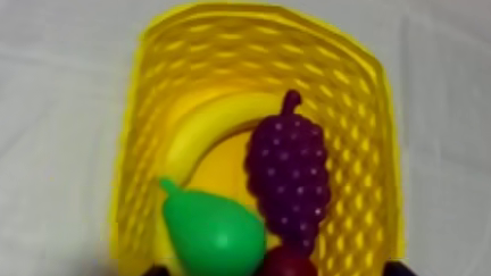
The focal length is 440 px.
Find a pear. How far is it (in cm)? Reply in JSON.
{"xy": [216, 231], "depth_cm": 25.8}
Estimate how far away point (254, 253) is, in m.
0.266
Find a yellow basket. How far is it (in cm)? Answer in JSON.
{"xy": [222, 47], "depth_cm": 32.0}
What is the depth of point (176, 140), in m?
0.310
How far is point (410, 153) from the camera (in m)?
0.416
